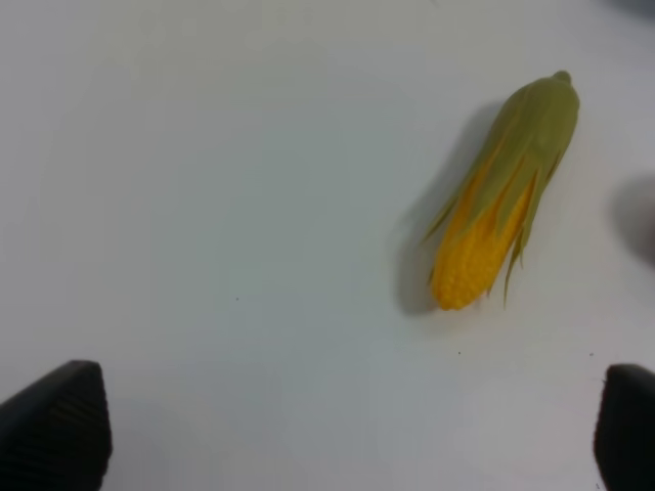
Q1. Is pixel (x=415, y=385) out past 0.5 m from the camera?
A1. No

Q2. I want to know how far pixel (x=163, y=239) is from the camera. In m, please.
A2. 0.344 m

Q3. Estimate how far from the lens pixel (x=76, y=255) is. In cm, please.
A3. 33.6 cm

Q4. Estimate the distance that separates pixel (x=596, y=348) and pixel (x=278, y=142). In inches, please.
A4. 8.4 in

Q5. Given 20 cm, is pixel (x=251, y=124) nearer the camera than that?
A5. No

